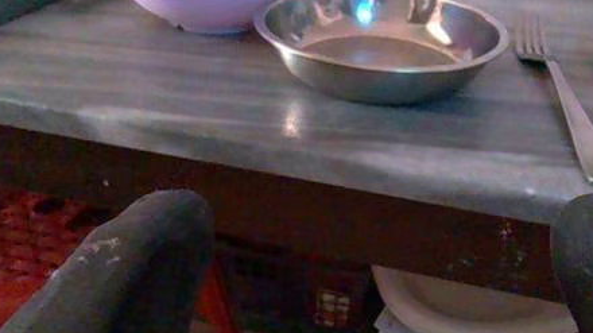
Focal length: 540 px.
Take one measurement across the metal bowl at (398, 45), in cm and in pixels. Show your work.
Real size ≈ 12.6 cm
Opposite edges: (274, 45), (507, 45)
Apparent size = 507 - 274 = 233 px
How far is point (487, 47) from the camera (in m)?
0.311
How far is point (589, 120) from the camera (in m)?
0.290
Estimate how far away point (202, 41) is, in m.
0.347
